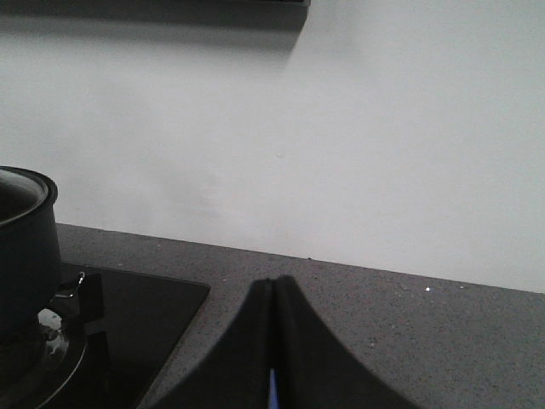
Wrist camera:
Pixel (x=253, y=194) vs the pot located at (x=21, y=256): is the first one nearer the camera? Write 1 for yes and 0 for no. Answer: 0
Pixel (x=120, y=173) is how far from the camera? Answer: I'd estimate 56.5 centimetres.
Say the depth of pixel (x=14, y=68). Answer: 54.0 centimetres, roughly.
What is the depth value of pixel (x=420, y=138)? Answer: Its depth is about 48.5 centimetres.
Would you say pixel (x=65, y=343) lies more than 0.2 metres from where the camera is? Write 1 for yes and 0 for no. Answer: 1
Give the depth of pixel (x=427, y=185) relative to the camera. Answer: Pixel (x=427, y=185) sits about 50.3 centimetres away.
